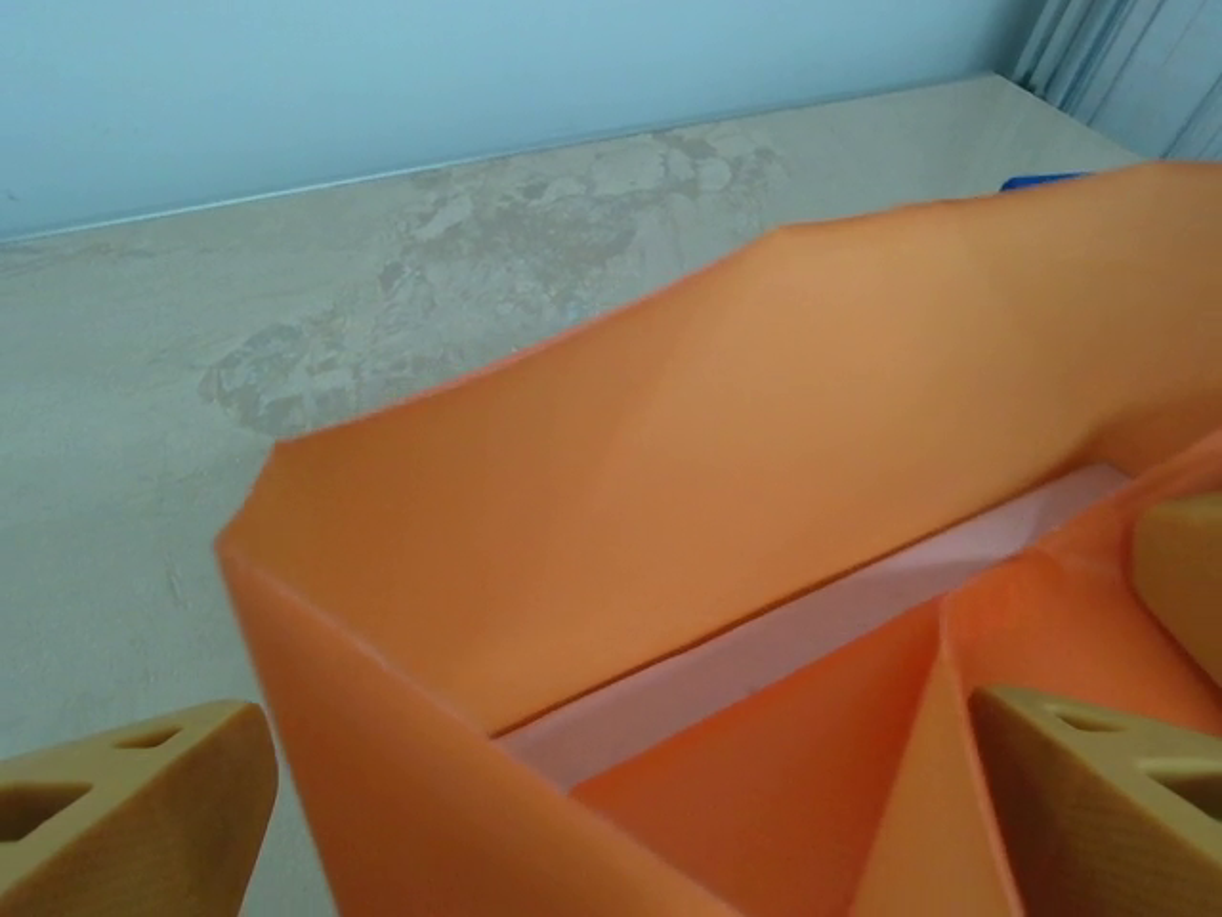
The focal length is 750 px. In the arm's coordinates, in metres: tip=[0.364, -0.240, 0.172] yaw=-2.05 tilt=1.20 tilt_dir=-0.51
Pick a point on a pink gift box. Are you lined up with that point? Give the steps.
Pink gift box: pixel (800, 639)
Going straight down, the gripper lands at: (593, 794)
Gap right in the image ≈ 0.035 m
Gap up in the image ≈ 0.024 m
Image right, in the arm's axes = (cos(yaw), sin(yaw)) = (cos(-2.05), sin(-2.05)) = (-0.461, -0.887)
Image up, in the arm's axes = (-sin(yaw), cos(yaw)) = (0.887, -0.461)
Move = gap right × image right + gap up × image up = 0.035 × (-0.461, -0.887) + 0.024 × (0.887, -0.461) = (0.005, -0.042) m
New position = tip + move = (0.364, -0.240) + (0.005, -0.042) = (0.369, -0.282) m
Distance to move = √(0.005² + (-0.042)²) = 0.042 m
Lined up (within 0.02 m)? 0.042 ≥ 0.02, so no
